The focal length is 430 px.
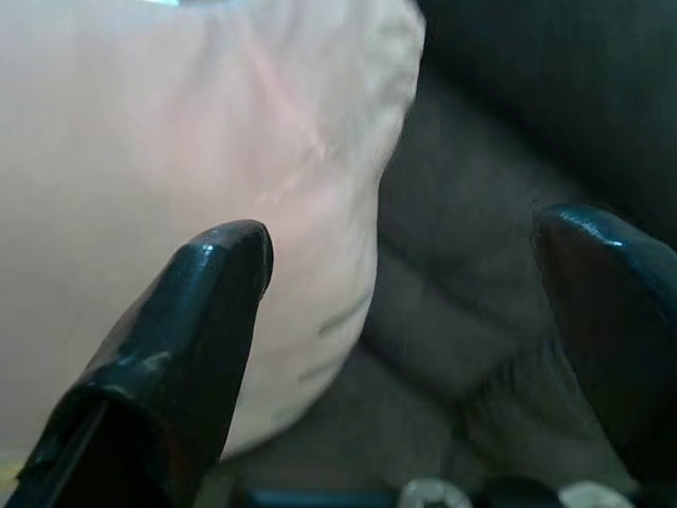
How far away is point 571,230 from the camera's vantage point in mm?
85

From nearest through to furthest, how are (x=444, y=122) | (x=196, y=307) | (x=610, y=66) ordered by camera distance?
(x=196, y=307)
(x=610, y=66)
(x=444, y=122)

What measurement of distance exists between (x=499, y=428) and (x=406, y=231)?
28.3 cm

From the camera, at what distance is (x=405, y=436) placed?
50.4 cm

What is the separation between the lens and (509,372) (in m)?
0.54

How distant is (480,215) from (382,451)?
287mm

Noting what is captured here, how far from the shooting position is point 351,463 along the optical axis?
0.44 meters

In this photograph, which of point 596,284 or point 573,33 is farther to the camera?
point 573,33

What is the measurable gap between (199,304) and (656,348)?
0.07 m

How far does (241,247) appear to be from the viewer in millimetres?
80

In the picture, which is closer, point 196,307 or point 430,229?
point 196,307

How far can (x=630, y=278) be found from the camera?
0.221 feet

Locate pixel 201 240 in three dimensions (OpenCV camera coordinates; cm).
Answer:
(-2.5, -0.1, 7.7)

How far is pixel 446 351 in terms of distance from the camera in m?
0.54

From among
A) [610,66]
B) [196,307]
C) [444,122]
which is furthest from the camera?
[444,122]

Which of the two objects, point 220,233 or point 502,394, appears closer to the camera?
point 220,233

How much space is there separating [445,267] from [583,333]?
1.452ft

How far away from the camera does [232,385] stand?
0.254 ft

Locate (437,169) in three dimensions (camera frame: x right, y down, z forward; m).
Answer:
(0.115, -0.087, 0.493)

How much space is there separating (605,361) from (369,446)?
17.28 inches

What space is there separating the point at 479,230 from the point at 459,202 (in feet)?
0.13

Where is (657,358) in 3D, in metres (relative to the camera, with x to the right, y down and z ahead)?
(0.047, 0.017, 0.063)

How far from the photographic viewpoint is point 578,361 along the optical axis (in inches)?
3.33
